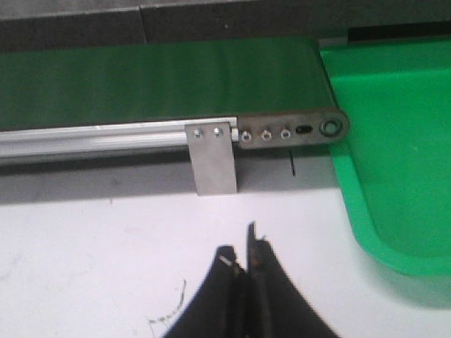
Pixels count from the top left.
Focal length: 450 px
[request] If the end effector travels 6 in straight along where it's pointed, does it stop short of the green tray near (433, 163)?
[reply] Yes
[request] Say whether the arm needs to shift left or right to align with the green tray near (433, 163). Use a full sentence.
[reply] Horizontally, the green tray near (433, 163) is offset from the gripper to the right.
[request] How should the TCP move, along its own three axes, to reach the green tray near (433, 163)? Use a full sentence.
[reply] Move the gripper 6.3 in to the right, 2.7 in down and 10.0 in forward.
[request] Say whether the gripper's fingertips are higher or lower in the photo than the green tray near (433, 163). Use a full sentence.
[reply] In the photo, the gripper's fingertips appear lower than the green tray near (433, 163).
